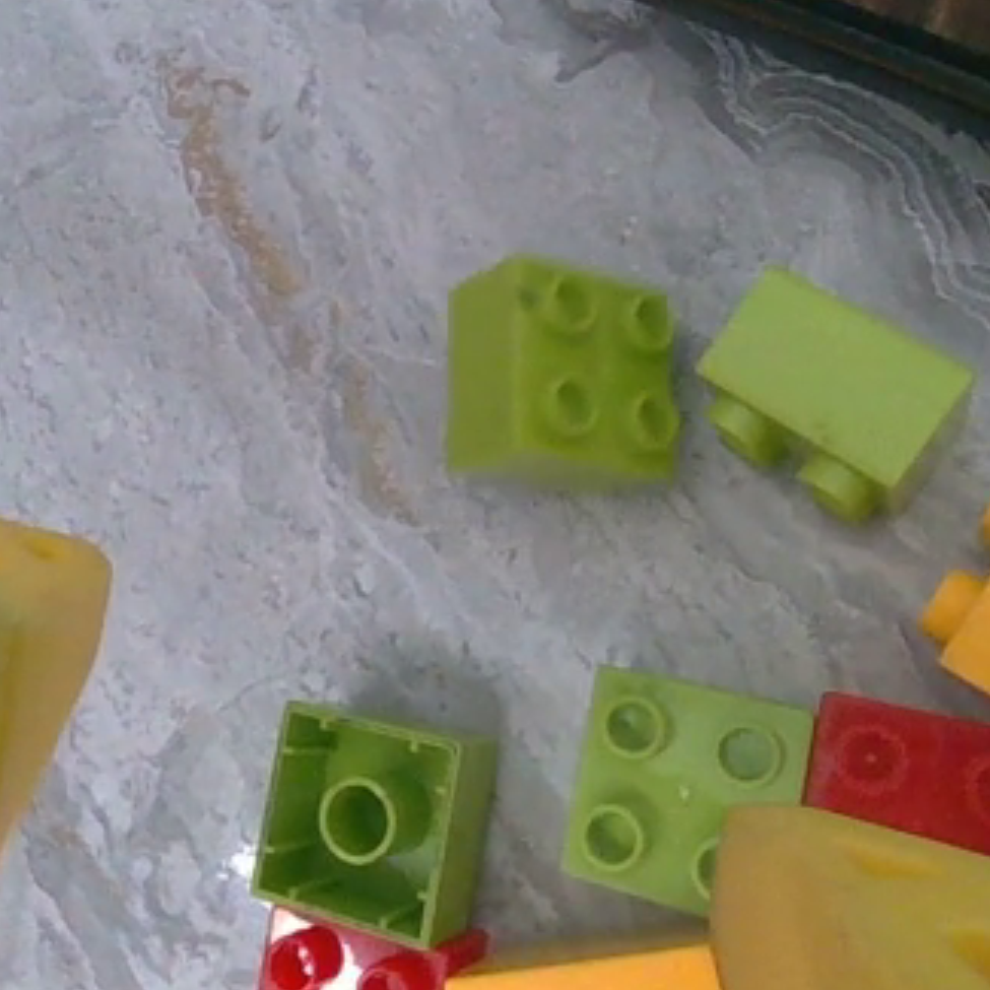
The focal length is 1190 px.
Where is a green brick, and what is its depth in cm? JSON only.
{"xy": [376, 805], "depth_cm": 19.7}
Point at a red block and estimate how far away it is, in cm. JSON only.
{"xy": [973, 784], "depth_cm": 15.2}
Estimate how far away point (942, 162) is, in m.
0.193
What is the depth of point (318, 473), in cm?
23.1
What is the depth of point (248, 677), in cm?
22.8
